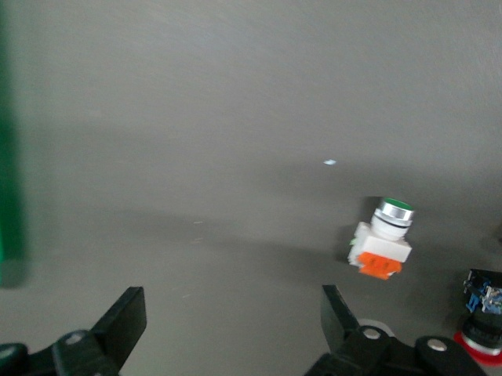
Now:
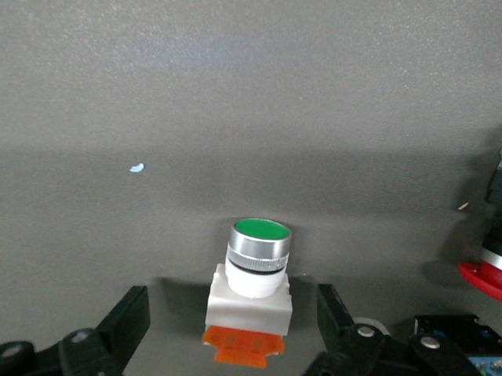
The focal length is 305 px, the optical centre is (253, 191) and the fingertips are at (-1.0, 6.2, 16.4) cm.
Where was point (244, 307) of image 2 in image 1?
[382, 243]
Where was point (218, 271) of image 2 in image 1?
[363, 225]
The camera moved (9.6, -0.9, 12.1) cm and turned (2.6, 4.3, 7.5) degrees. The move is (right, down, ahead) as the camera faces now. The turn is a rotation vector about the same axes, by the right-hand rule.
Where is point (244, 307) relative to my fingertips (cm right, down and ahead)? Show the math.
In image 1: (382, 243)
Lens distortion: small
With the camera's turn undone = (382, 243) rotated by (-2.6, -4.3, -7.5) degrees = (363, 240)
Parallax in x = 363 - 244 = 119 px
Pixels from centre = 363 - 253 = 110 px
Depth = (focal length * move right - pixels from centre * move ahead) / parallax = (305 * 9.6 - 110 * 12.1) / 119 = (2928 - 1331) / 119 = 1597 / 119 = 13.4 cm
Right of the camera = (x - centre x) * depth / focal length = (244 - 253) * 13.4 / 305 = -0.4 cm
Down from the camera = (y - centre y) * depth / focal length = (307 - 191) * 13.4 / 305 = 5.1 cm
Offset = (right, down, depth) - fingertips = (-0.4, 5.1, 13.4) - (-1.0, 6.2, 16.4) = (0.6, -1.1, -3.0) cm
Between the fingers? maybe
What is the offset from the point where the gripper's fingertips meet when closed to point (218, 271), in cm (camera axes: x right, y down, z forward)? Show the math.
In image 1: (363, 225)
Lens distortion: small
With the camera's turn undone = (363, 225) rotated by (-2.6, -4.3, -7.5) degrees = (343, 225)
Parallax in x = 343 - 218 = 125 px
Pixels from centre = 343 - 253 = 90 px
Depth = (focal length * move right - pixels from centre * move ahead) / parallax = (305 * 9.6 - 90 * 12.1) / 125 = (2928 - 1089) / 125 = 1839 / 125 = 14.7 cm
Right of the camera = (x - centre x) * depth / focal length = (218 - 253) * 14.7 / 305 = -1.7 cm
Down from the camera = (y - centre y) * depth / focal length = (271 - 191) * 14.7 / 305 = 3.9 cm
Offset = (right, down, depth) - fingertips = (-1.7, 3.9, 14.7) - (-1.0, 6.2, 16.4) = (-0.7, -2.3, -1.7) cm
Between the fingers? no
